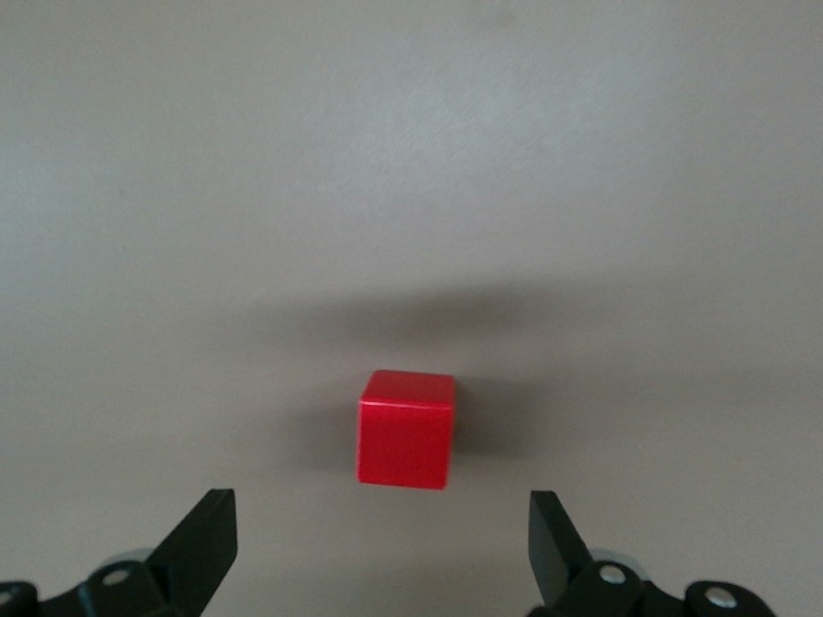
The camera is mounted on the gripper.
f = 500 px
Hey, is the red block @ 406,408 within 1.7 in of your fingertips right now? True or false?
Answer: False
